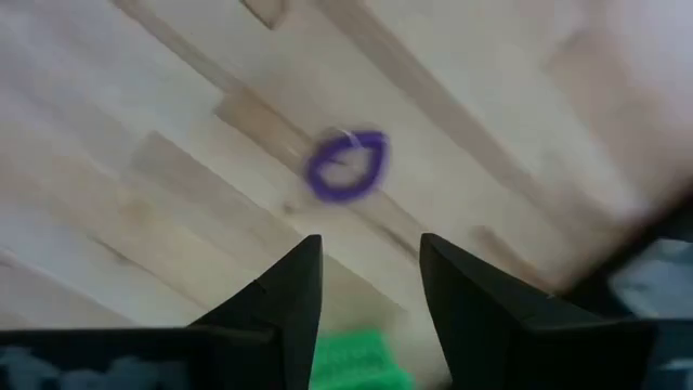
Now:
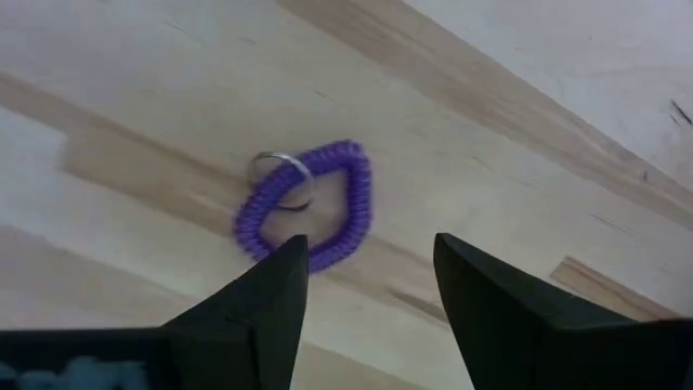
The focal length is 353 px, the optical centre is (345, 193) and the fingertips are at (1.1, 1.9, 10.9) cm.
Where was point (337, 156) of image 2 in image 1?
[373, 139]
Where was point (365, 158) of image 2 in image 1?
[389, 144]
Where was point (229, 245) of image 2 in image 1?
[298, 180]
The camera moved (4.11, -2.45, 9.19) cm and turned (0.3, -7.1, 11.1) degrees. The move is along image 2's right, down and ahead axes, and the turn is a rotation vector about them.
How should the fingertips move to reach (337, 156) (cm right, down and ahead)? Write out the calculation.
Same point in image 1: (373, 139)
Lens distortion: small
Without the rotation = (373, 139) rotated by (-0.3, 7.1, -11.1) degrees = (406, 131)
Shift in x = 406 - 337 = 69 px
Pixels from centre = 406 - 345 = 61 px
Depth = (focal length · move right - pixels from centre · move ahead) / shift = (353 · 4.11 - 61 · 9.19) / 69 = (1450.83 - 560.59) / 69 = 890.24 / 69 = 12.9 cm
Right of the camera = (x - centre x) · depth / focal length = (337 - 345) · 12.9 / 353 = -0.3 cm
Down from the camera = (y - centre y) · depth / focal length = (156 - 193) · 12.9 / 353 = -1.4 cm
Offset = (right, down, depth) - fingertips = (-0.3, -1.4, 12.9) - (1.1, 1.9, 10.9) = (-1.4, -3.3, 2.0) cm
Would closing now pinch that exact spot? no
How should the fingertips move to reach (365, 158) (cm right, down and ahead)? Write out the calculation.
Same point in image 1: (389, 144)
Lens distortion: small
Without the rotation = (389, 144) rotated by (-0.3, 7.1, -11.1) degrees = (424, 133)
Shift in x = 424 - 365 = 59 px
Pixels from centre = 424 - 345 = 79 px
Depth = (focal length · move right - pixels from centre · move ahead) / shift = (353 · 4.11 - 79 · 9.19) / 59 = (1450.83 - 726.01) / 59 = 724.82 / 59 = 12.3 cm
Right of the camera = (x - centre x) · depth / focal length = (365 - 345) · 12.3 / 353 = 0.7 cm
Down from the camera = (y - centre y) · depth / focal length = (158 - 193) · 12.3 / 353 = -1.2 cm
Offset = (right, down, depth) - fingertips = (0.7, -1.2, 12.3) - (1.1, 1.9, 10.9) = (-0.4, -3.1, 1.4) cm
Would closing now pinch that exact spot? no
